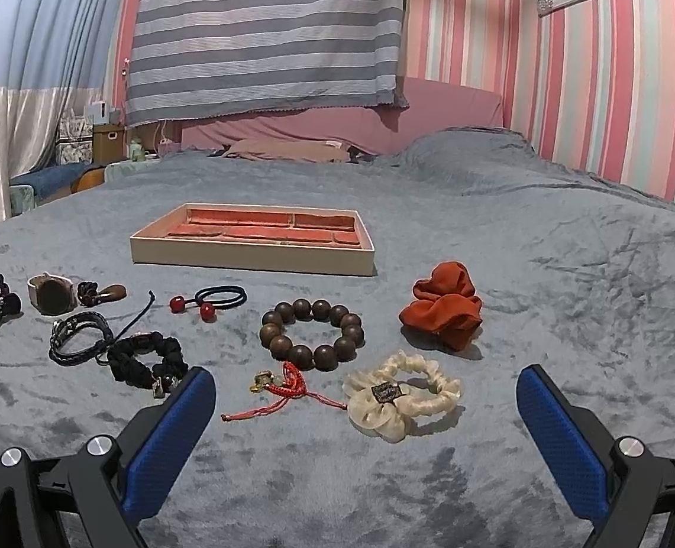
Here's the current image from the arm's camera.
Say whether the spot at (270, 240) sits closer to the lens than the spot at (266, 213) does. yes
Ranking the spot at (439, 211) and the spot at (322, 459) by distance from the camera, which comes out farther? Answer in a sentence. The spot at (439, 211) is further.
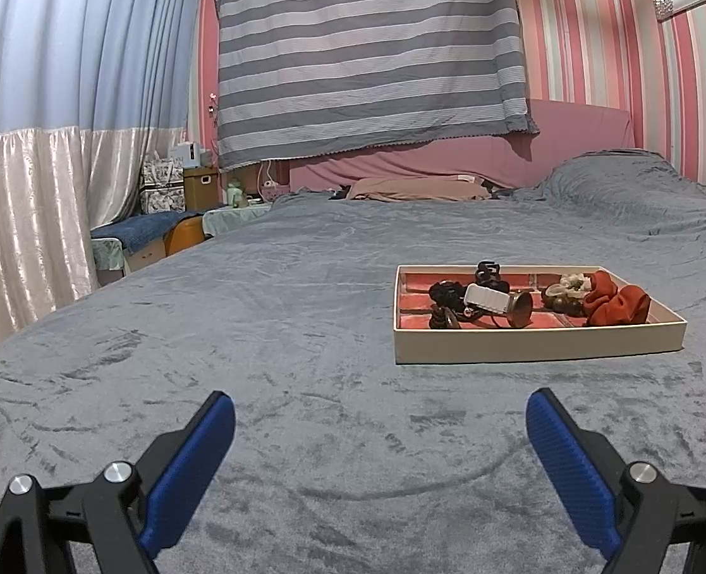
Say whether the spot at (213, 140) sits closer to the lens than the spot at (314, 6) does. no
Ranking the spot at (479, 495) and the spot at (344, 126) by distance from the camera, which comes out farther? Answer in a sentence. The spot at (344, 126) is further.
